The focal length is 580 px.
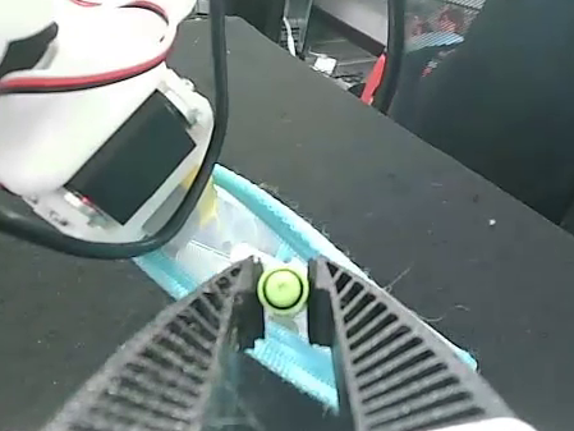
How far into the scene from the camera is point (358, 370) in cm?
9.5

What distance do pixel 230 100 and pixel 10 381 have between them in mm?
316

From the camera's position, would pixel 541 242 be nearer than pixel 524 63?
Yes

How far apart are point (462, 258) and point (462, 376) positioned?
33.3cm

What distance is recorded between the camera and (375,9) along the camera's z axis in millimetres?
2602

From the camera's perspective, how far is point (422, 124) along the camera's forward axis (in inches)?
33.68

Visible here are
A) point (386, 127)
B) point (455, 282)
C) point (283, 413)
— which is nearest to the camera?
point (283, 413)

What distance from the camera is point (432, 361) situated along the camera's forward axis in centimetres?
9.4

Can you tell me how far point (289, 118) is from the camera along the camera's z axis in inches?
20.72

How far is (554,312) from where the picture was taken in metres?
0.38

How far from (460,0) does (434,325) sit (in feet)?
1.79

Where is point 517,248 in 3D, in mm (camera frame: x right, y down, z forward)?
(172, 25, 427)

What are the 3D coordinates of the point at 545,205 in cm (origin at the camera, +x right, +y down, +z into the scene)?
(34.9, -1.3, 76.7)

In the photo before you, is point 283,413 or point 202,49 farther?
point 202,49

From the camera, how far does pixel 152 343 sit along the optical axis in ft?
0.32

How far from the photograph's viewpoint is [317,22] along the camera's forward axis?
9.224 feet

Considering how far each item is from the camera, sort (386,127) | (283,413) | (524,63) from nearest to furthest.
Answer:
(283,413) < (386,127) < (524,63)

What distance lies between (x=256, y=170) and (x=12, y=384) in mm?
227

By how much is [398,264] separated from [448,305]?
0.04 metres

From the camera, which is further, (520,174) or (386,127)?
(520,174)

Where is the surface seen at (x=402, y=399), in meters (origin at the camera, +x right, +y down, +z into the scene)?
(0.017, 0.027, 0.088)

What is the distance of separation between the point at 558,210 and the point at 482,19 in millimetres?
274

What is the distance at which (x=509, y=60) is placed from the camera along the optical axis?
0.72 metres
